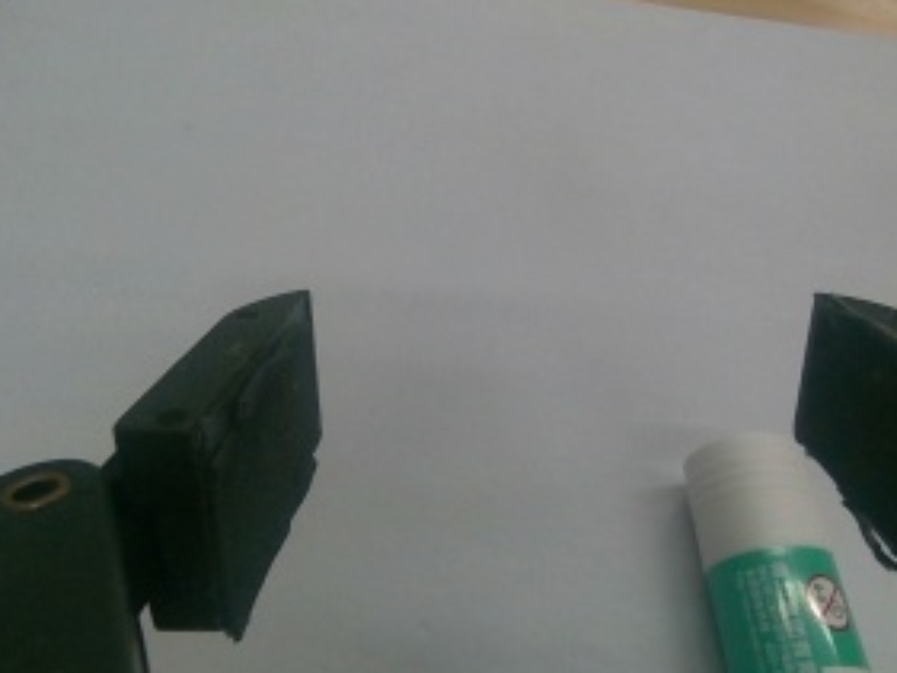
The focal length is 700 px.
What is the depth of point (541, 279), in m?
0.205
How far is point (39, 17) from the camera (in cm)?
24.4
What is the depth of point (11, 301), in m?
0.170
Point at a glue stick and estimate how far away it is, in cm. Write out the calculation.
Position in the image: (796, 665)
Edges: (711, 595), (835, 564)
Apparent size = √((835 − 711)² + (595 − 564)²) = 128 px
Actual size ≈ 2.5 cm
Depth = focal length × actual size ÷ apparent size = 700 × 2.5 ÷ 128 = 13.7 cm
